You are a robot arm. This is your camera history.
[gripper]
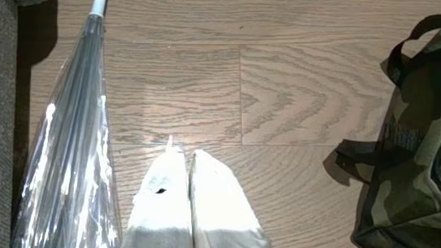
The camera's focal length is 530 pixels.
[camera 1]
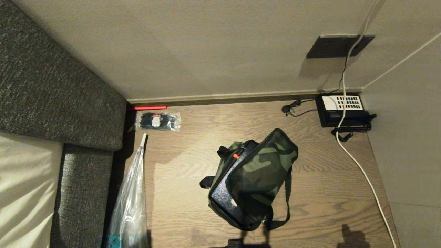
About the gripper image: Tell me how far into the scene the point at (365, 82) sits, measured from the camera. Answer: 718 mm.
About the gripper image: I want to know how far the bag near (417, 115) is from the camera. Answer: 604 mm.
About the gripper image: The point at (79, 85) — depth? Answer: 634 mm.
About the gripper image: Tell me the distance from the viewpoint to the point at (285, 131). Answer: 685 mm.
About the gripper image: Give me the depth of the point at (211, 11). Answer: 719 mm.
